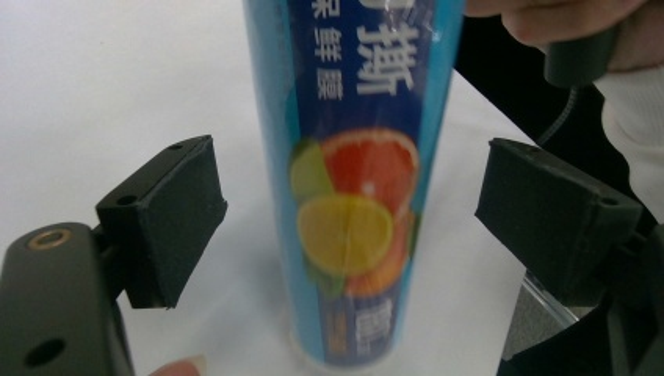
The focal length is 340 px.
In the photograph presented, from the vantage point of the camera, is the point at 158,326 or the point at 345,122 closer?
the point at 345,122

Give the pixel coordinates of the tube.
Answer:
(353,171)

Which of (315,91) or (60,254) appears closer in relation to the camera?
(60,254)

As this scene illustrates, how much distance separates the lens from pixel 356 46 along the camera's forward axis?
0.268 ft

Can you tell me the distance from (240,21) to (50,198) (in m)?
0.240

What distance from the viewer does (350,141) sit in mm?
95

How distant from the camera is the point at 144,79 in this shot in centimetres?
24.1

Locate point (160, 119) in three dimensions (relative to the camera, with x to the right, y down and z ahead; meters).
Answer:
(-0.115, -0.046, 0.228)

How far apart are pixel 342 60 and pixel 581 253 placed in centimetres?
6.9

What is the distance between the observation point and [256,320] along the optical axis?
0.188 m

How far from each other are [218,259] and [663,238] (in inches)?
7.35

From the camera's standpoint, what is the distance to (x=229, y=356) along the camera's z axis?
0.566 feet

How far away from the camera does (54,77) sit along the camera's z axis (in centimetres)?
20.8

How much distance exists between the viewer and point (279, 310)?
0.646 feet

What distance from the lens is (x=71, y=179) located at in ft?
0.596

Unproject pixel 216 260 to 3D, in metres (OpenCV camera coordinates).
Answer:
(-0.065, 0.042, 0.195)

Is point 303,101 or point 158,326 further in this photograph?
point 158,326

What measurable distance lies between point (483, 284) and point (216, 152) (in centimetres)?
23.6
